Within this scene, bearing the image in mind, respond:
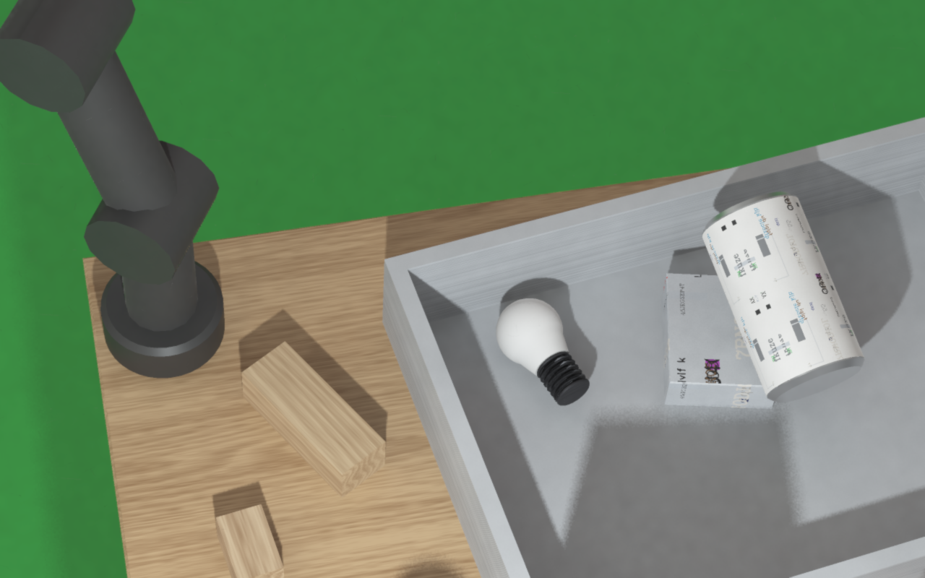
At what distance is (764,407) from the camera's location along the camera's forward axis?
5.257 feet

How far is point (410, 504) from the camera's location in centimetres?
155.8

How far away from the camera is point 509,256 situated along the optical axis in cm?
159.5

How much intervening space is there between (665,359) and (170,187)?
35.1 centimetres

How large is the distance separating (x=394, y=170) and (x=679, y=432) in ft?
3.91

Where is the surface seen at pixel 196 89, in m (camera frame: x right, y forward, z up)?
(-0.302, 2.791, 0.227)

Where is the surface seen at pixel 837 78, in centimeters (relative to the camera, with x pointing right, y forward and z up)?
(43.4, 284.1, 24.4)

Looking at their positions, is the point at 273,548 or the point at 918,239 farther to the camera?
the point at 918,239

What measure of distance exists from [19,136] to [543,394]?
1.29 meters

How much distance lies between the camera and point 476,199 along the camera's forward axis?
8.938 feet

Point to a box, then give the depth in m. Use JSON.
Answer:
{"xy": [705, 347], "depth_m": 1.595}

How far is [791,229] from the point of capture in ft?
5.09

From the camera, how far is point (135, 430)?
157.9cm

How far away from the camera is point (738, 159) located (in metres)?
2.77

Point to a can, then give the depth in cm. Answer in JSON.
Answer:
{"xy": [782, 297], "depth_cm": 153.6}

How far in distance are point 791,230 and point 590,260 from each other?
0.491 ft

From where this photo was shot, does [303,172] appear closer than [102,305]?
No

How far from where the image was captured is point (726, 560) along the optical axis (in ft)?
5.06

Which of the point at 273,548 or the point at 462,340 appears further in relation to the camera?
the point at 462,340
